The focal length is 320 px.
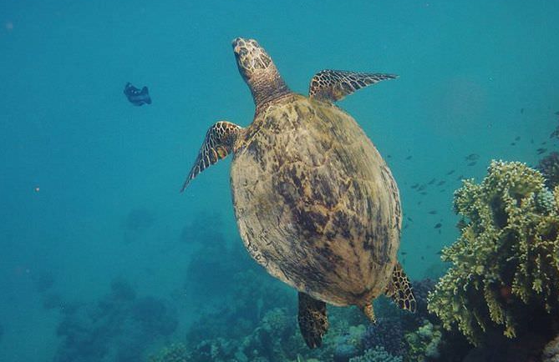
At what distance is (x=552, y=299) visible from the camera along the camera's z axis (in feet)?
10.0

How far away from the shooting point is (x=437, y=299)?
415 cm

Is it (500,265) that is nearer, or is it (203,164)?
(500,265)

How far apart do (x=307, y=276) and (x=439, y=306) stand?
228 centimetres

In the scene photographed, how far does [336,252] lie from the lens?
111 inches

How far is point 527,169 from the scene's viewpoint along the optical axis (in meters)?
3.99

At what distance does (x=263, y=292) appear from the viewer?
634 inches

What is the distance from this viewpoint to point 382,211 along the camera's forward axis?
3.13m

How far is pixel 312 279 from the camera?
3.03 metres

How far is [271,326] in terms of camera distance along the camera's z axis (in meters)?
9.15

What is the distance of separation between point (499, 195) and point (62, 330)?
2624cm

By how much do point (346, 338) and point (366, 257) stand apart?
4.81m

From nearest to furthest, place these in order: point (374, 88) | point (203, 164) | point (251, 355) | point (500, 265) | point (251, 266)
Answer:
point (500, 265)
point (203, 164)
point (251, 355)
point (251, 266)
point (374, 88)

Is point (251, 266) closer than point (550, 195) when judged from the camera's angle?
No

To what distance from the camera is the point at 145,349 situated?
1805 cm

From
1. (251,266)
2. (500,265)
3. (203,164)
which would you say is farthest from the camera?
(251,266)

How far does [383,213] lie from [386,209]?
88 millimetres

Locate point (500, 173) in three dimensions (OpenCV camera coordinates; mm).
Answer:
(2957, -107, 4111)

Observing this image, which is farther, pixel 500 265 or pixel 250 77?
pixel 250 77

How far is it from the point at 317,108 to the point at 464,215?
9.19 feet

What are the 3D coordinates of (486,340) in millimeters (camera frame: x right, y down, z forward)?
(2493, 1921, 3696)

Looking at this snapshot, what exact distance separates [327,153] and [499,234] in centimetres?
225

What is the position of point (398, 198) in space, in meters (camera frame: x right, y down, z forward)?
(1.36, 0.19, 3.56)
